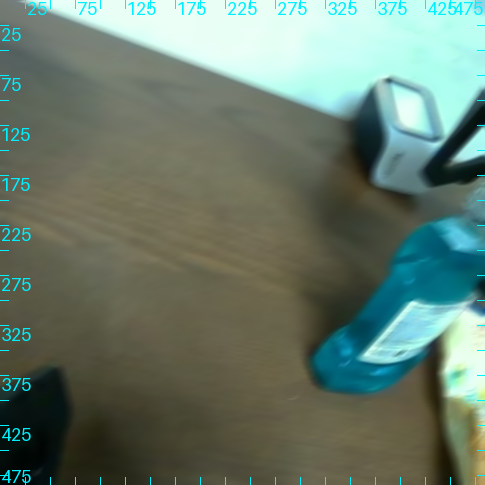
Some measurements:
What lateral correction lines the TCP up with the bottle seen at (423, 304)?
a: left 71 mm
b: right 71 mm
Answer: b
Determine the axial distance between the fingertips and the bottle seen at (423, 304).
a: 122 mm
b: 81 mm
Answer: a
